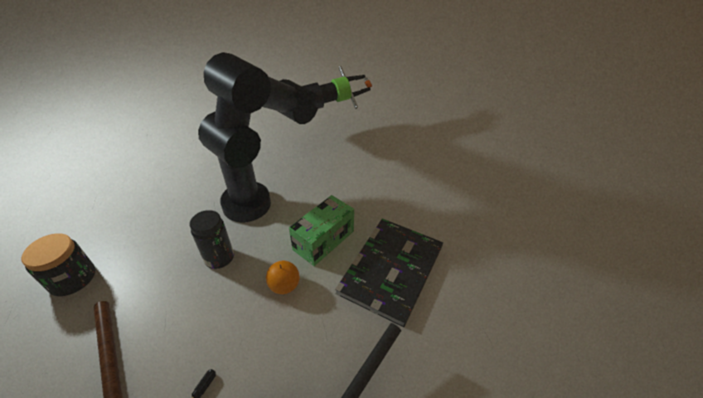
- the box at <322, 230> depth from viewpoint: 75.5 cm.
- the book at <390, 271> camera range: 75.6 cm.
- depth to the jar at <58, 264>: 67.8 cm.
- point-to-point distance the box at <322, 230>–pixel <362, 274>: 12.0 cm.
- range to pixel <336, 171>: 100.5 cm.
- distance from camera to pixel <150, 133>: 112.1 cm.
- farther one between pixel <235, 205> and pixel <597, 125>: Pixel <597, 125>.
